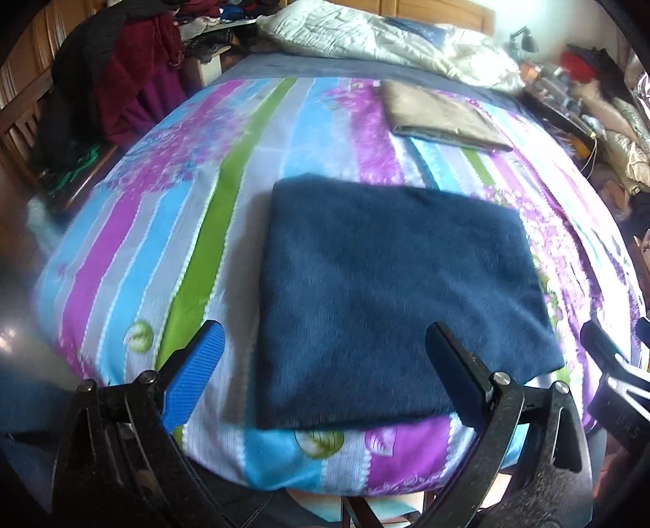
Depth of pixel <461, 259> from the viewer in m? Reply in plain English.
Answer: The camera is separated from pixel <461, 259> by 0.236 m.
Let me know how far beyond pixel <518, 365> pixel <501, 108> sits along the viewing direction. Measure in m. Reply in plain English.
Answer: Taking pixel <518, 365> as the reference, pixel <501, 108> is farther away by 0.499 m.
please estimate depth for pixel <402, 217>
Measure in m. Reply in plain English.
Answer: Judging by eye, pixel <402, 217> is 0.262 m from the camera.
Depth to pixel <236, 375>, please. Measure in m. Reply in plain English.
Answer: The range from the camera to pixel <236, 375> is 0.202 m.
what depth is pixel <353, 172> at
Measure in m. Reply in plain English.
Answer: The camera is separated from pixel <353, 172> by 0.365 m.
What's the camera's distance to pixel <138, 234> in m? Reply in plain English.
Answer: Pixel <138, 234> sits 0.289 m from the camera.
